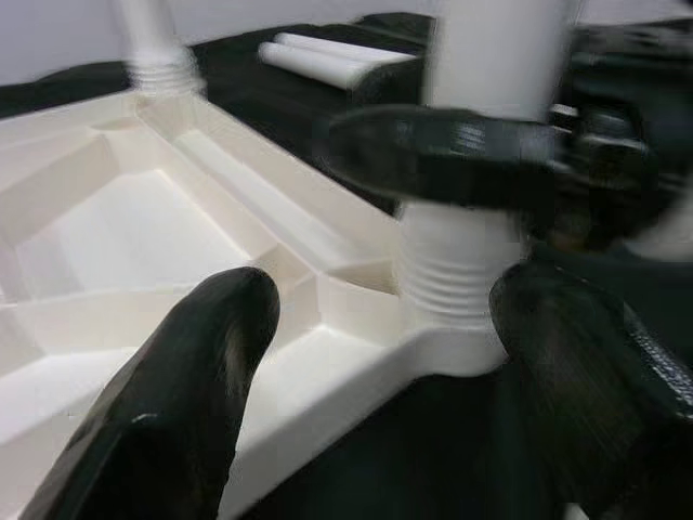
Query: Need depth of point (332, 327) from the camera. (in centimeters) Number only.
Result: 18.9
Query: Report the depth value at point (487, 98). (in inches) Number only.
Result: 4.3
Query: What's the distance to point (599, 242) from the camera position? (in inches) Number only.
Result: 5.0
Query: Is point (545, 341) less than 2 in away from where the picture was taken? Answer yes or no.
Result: No.
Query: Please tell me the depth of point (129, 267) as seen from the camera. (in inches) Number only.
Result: 9.3
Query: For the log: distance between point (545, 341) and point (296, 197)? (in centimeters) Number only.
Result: 21.3
